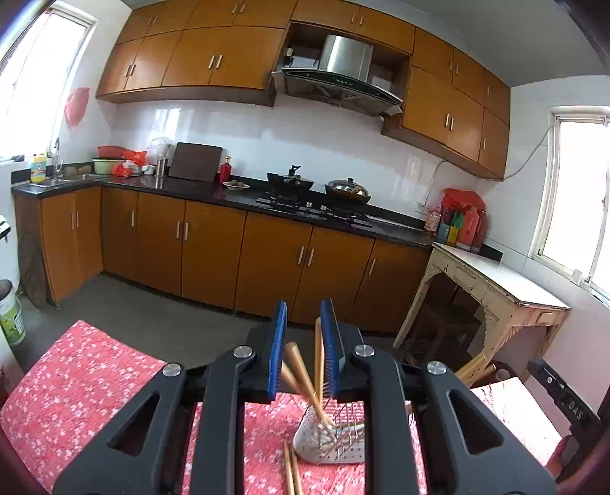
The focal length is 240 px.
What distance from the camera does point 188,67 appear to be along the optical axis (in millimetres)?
1114

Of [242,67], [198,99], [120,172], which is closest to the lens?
[242,67]

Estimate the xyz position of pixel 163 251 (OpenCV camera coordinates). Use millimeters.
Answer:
(-897, 26, 1306)

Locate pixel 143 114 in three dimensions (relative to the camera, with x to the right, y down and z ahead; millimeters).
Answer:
(-1455, -1208, 1506)

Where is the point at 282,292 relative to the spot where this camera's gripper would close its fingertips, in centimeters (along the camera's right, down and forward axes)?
(-13.5, 24.1, 129.4)

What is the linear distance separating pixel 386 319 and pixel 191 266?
135.1 centimetres

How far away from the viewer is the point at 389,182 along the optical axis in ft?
5.846

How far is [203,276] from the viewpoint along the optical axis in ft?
4.498

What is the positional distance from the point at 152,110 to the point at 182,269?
148.8 centimetres

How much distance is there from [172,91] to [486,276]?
2242 millimetres

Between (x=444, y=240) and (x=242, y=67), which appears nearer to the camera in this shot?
(x=242, y=67)

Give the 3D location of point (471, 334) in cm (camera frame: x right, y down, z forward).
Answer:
(100.7, 52.9, 108.6)

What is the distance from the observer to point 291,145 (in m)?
1.678

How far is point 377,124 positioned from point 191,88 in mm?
1442

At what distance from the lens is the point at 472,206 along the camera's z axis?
1.527m

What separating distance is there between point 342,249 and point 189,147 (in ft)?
4.608

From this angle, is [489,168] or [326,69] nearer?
[326,69]

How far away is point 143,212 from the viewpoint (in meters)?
1.220

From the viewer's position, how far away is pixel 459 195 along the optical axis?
169.5 cm

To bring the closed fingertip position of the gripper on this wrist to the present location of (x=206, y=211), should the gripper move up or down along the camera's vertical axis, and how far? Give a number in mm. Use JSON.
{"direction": "up", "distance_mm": 236}

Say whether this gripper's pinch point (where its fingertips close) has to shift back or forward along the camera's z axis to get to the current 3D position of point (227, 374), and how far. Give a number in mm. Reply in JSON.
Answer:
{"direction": "back", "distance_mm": 67}

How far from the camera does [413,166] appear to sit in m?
1.744

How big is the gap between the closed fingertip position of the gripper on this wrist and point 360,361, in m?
0.062

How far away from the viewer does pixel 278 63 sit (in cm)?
120.9

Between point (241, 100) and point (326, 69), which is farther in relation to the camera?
point (241, 100)

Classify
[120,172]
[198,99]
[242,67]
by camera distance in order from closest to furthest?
1. [242,67]
2. [120,172]
3. [198,99]

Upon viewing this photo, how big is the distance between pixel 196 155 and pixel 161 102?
2.288 ft
